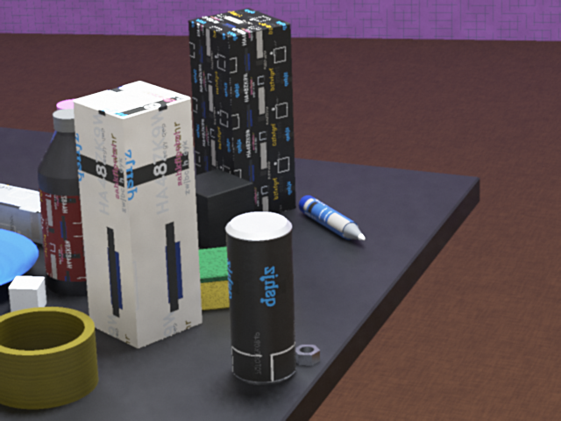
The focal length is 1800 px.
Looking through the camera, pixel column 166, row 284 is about 1.54 m away.
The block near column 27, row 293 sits 1.60 m from the camera.
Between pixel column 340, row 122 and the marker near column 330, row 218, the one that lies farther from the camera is pixel column 340, row 122.
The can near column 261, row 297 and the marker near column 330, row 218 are 0.34 m apart.
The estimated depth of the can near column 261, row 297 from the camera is 1.43 m.
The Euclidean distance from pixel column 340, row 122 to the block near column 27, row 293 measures 2.69 m.
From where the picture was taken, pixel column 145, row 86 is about 1.53 m away.
